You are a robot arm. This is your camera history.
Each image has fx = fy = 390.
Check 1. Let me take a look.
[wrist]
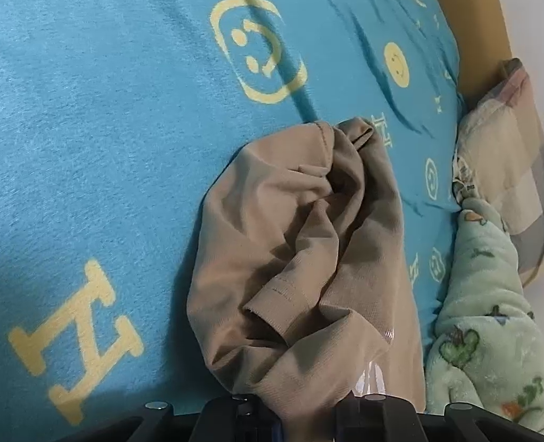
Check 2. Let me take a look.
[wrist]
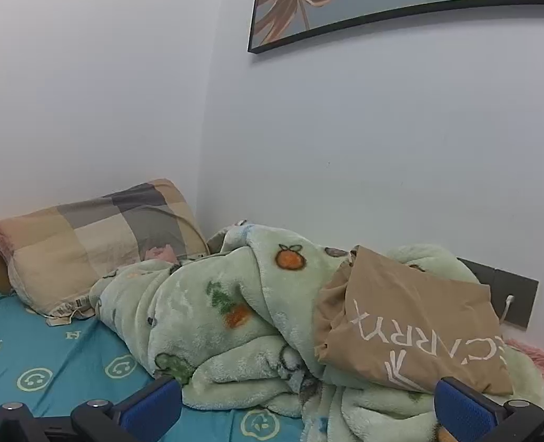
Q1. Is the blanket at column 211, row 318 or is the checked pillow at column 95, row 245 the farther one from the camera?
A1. The checked pillow

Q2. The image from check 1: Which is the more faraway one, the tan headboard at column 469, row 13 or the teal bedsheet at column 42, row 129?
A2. The tan headboard

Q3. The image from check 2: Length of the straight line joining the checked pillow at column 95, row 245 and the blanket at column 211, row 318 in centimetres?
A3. Approx. 61.5 centimetres

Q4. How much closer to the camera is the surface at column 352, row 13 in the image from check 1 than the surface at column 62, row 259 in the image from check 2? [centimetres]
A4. 60.4 centimetres

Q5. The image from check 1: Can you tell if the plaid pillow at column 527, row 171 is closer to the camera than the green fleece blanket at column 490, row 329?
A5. No

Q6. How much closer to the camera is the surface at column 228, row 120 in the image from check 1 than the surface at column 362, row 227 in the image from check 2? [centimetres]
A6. 68.7 centimetres

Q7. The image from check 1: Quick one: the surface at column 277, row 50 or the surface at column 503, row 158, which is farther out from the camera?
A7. The surface at column 503, row 158

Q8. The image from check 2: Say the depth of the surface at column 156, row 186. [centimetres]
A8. Approx. 131.8 centimetres

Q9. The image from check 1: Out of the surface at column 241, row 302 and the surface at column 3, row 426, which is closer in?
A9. The surface at column 3, row 426

